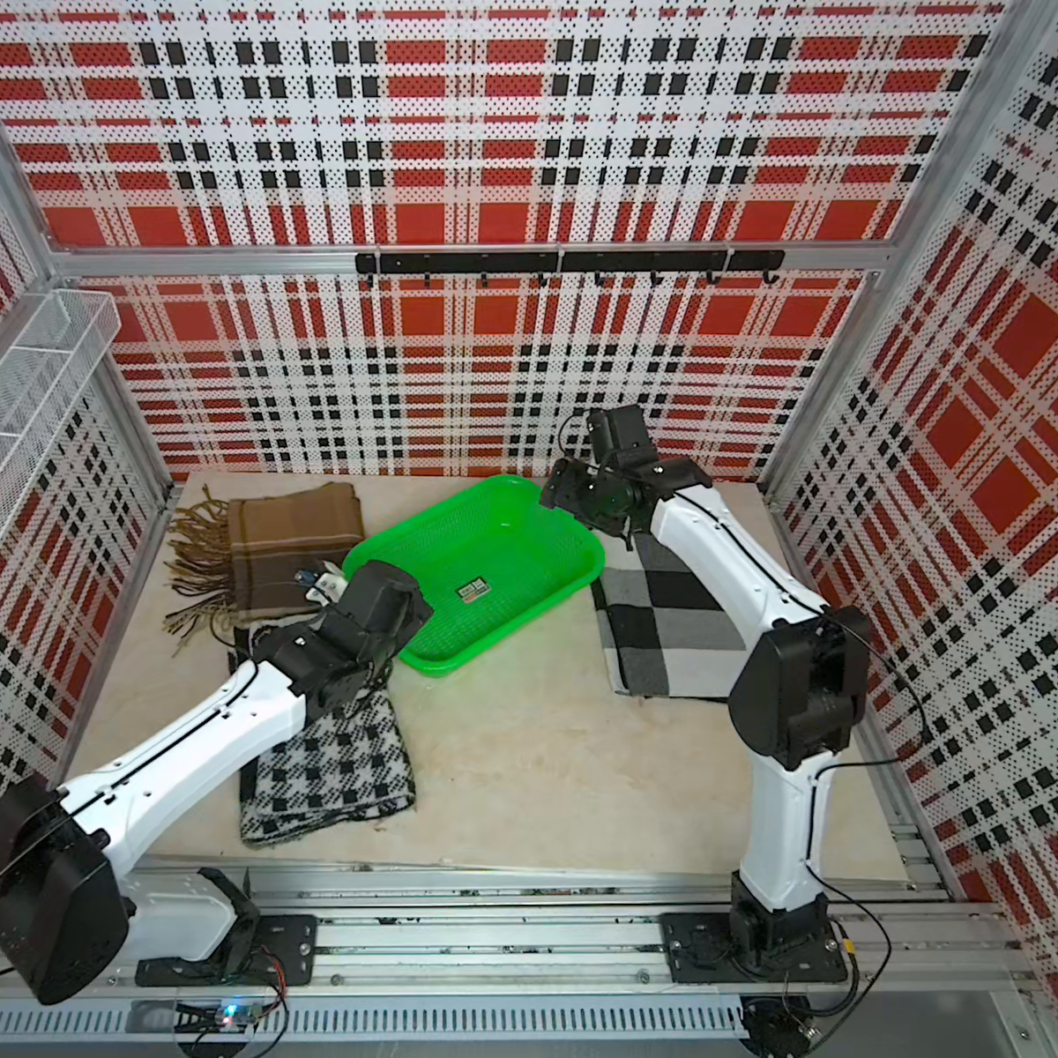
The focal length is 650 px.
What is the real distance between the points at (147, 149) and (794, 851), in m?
1.080
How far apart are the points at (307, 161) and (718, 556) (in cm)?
70.1
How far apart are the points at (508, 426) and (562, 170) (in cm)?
45.5
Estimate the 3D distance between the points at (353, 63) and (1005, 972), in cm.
128.6
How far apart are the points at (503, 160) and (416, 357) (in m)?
0.329
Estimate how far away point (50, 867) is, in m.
0.397
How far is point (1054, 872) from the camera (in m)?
0.710
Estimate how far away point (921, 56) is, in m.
0.754
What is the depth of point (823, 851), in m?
0.620
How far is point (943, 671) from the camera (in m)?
0.861
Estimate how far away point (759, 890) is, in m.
0.645
